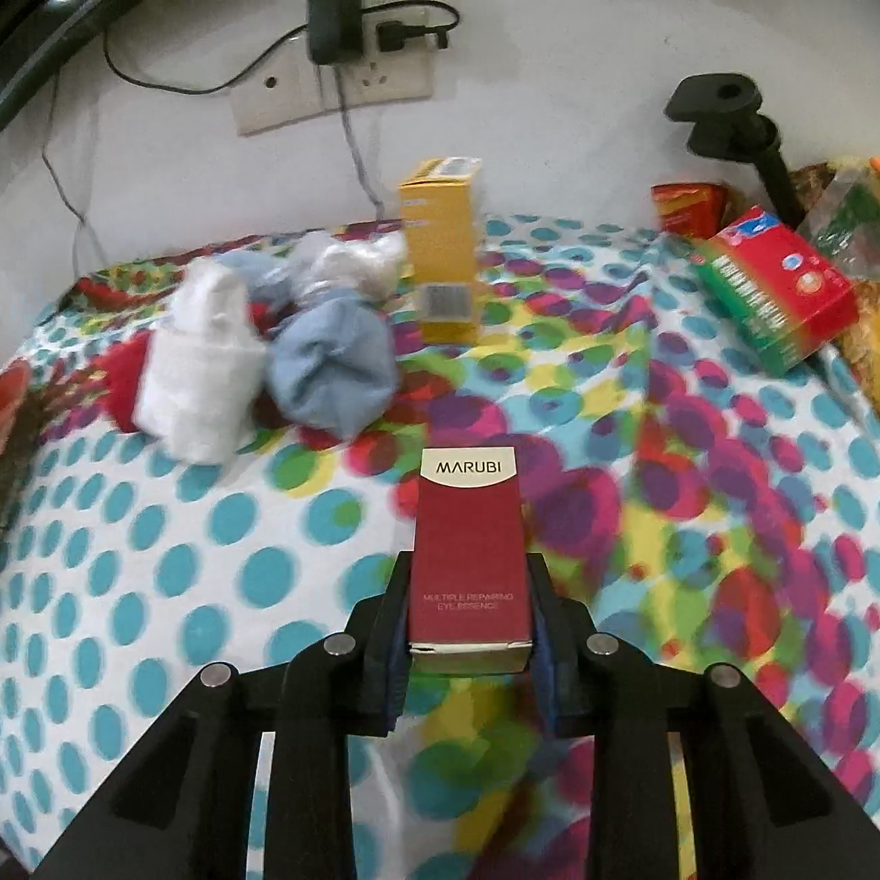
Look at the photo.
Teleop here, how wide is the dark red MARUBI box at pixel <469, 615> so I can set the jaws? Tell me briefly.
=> Close to 1.1 inches.
